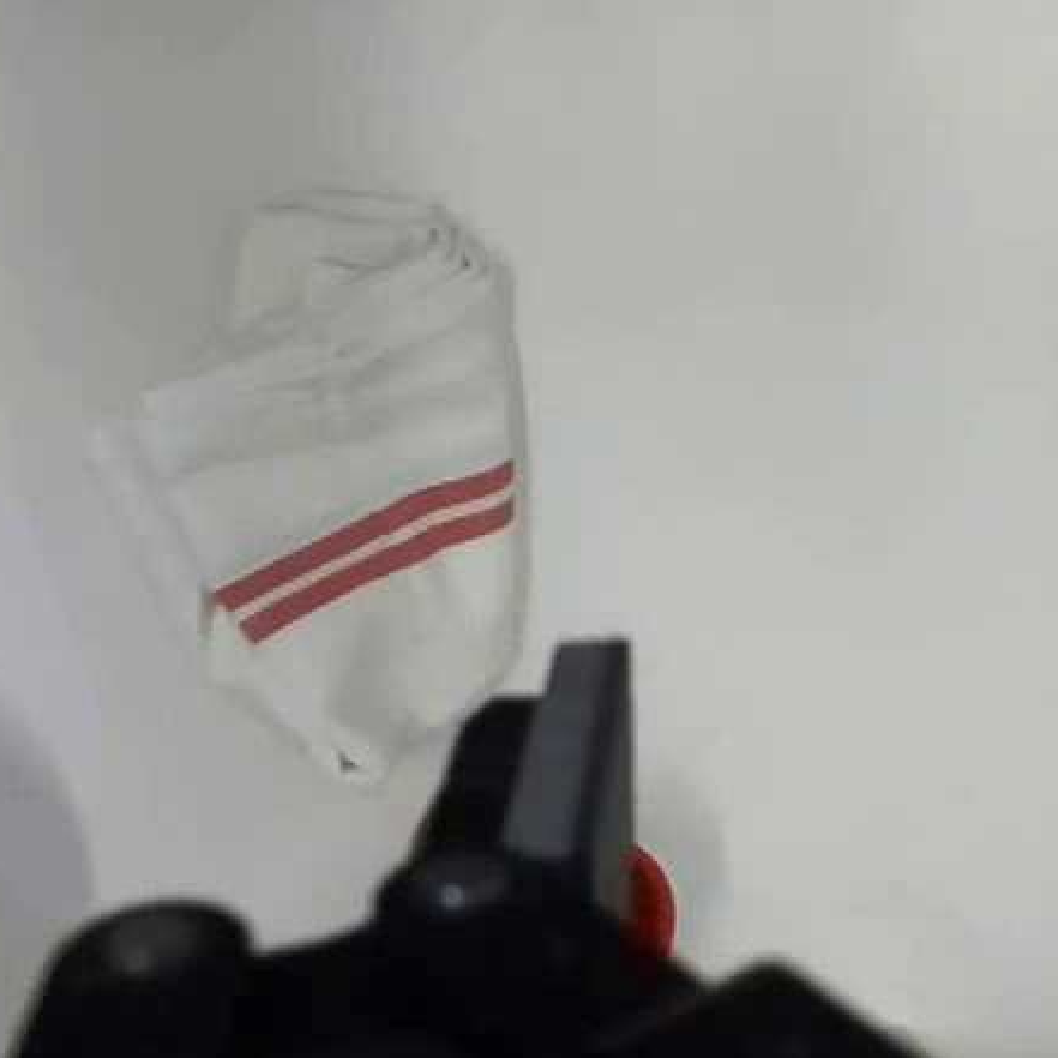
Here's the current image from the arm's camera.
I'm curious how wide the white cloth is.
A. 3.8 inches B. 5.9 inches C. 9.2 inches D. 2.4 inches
B.
